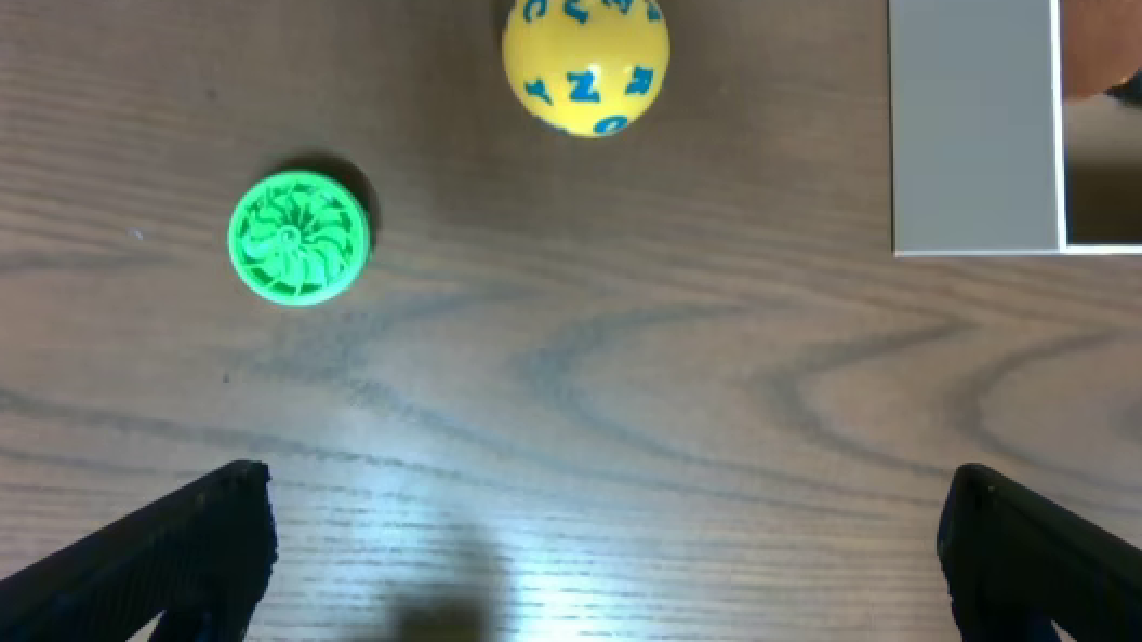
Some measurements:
the green disc near 297,230 how wide
(in mm) -> 52mm
What's the length of the vector from the green disc near 297,230 to the ball near 585,37, in mm? -> 130mm
